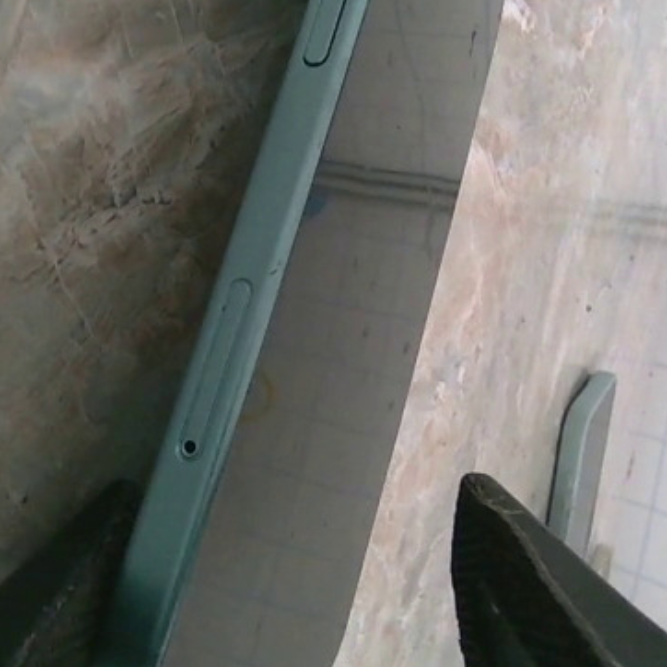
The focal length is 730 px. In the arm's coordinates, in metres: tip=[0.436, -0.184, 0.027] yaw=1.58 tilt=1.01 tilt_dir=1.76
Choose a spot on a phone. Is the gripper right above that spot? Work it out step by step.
Phone: pixel (386, 227)
Where the gripper would land: (257, 499)
Offset right in the picture ≈ 0.037 m
Offset up in the picture ≈ 0.030 m
Picture right, in the arm's axes = (cos(yaw), sin(yaw)) = (cos(1.58), sin(1.58)) = (-0.009, 1.000)
Picture up, in the arm's axes = (-sin(yaw), cos(yaw)) = (-1.000, -0.009)
Move = offset right × picture right + offset up × picture up = 0.037 × (-0.009, 1.000) + 0.030 × (-1.000, -0.009) = (-0.030, 0.037) m
New position = tip + move = (0.436, -0.184) + (-0.030, 0.037) = (0.406, -0.147) m
Length of the move = √((-0.030)² + 0.037²) = 0.048 m
Lined up (within 0.02 m)? 0.048 ≥ 0.02, so no
